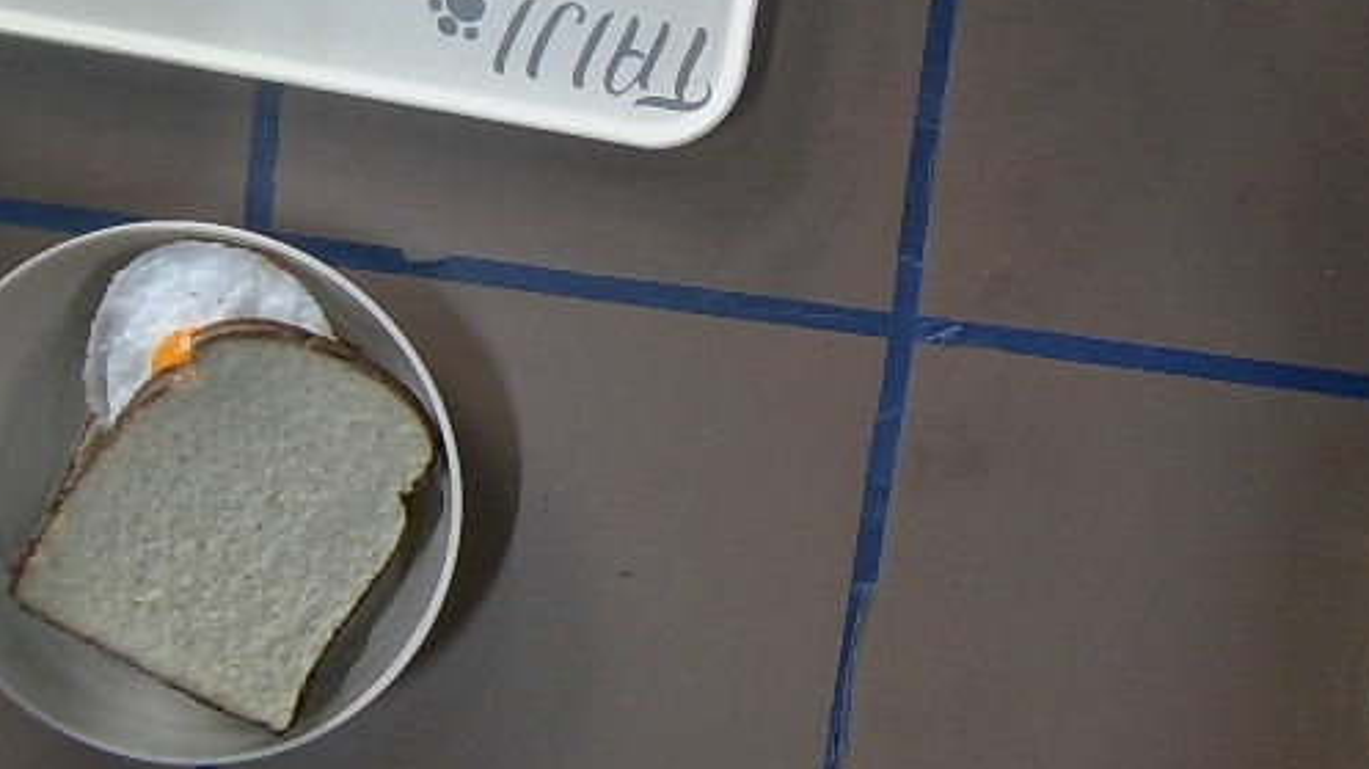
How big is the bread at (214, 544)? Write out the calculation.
Actual span ≈ 13.5 cm
Opposite edges: (143, 669), (330, 341)
Span in the image = √((330 - 143)² + (669 - 341)²) = 378 px
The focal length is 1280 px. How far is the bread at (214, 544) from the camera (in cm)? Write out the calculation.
Distance from the camera = focal length · actual span / span in the image = 1280 · 13.5 / 378 = 45.7 cm
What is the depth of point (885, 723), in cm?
50.5
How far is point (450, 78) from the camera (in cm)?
47.3
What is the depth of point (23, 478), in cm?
47.8
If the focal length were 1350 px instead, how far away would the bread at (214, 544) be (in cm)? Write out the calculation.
Distance from the camera = focal length · actual span / span in the image = 1350 · 13.5 / 378 = 48.2 cm
